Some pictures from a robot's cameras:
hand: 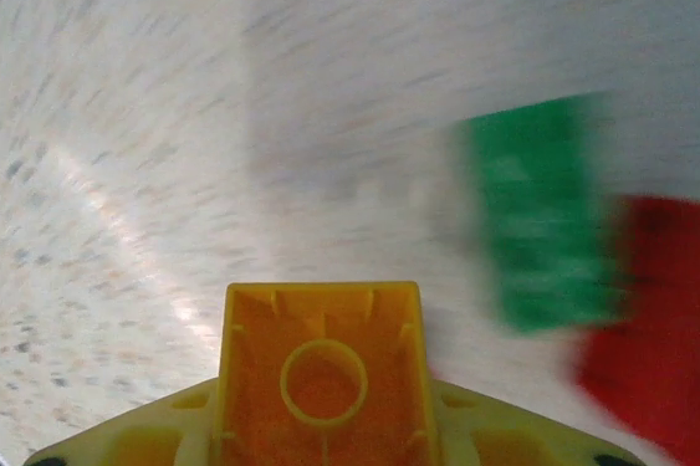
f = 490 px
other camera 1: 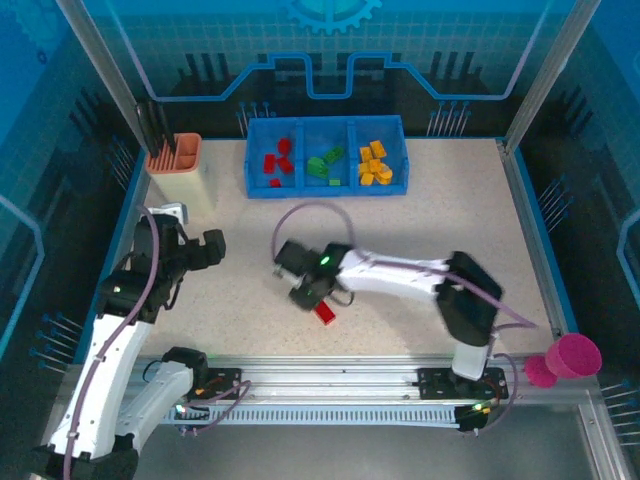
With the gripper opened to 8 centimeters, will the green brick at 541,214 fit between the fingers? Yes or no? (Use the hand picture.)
Yes
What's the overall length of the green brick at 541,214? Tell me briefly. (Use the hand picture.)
6.2 centimeters end to end.
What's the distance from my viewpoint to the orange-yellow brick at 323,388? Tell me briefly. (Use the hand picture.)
About 8.0 centimeters.
